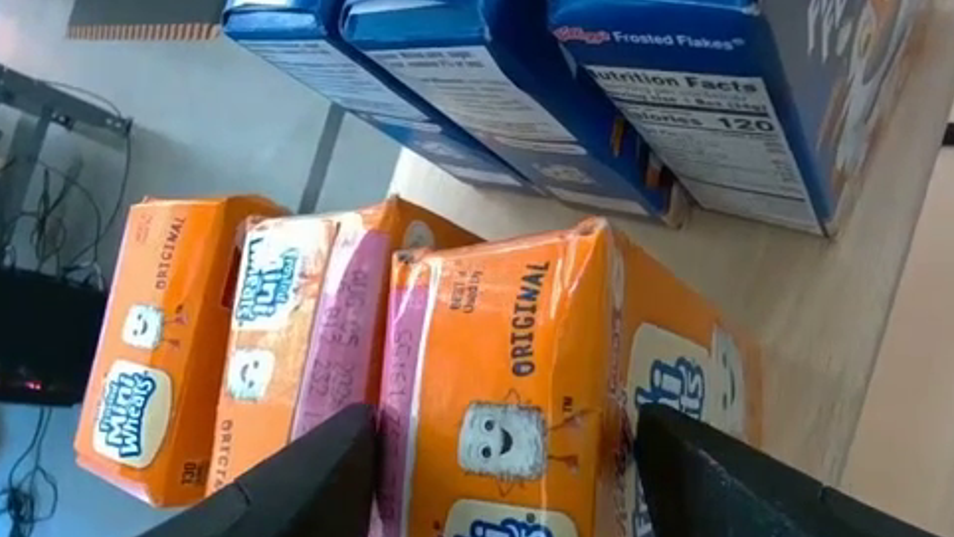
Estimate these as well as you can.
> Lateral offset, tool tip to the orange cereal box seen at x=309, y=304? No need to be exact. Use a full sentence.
The off-center distance of the orange cereal box seen at x=309, y=304 from the gripper centerline is 0.04 metres left.
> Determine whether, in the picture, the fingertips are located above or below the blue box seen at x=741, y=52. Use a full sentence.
The fingertips appear below the blue box seen at x=741, y=52 in the picture.
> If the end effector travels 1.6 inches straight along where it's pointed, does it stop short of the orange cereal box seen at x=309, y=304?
No.
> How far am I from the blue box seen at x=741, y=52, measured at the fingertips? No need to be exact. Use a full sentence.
The gap between the jaw tips and the blue box seen at x=741, y=52 is about 0.07 metres.
